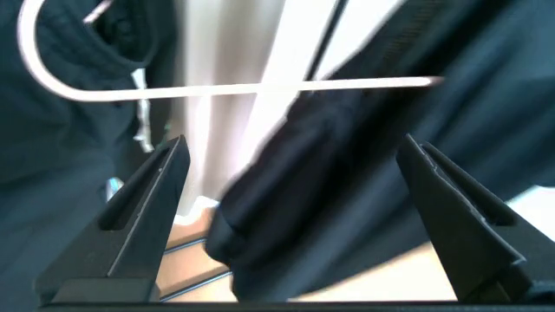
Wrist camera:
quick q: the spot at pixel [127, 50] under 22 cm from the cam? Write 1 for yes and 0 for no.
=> 0
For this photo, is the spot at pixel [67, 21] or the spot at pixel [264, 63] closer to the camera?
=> The spot at pixel [67, 21]
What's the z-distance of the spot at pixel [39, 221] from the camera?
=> 30.1 cm
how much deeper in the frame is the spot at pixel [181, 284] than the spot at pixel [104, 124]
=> 77.2 cm
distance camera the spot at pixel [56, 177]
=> 28.3 cm
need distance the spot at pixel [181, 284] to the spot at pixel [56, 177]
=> 93.0 cm
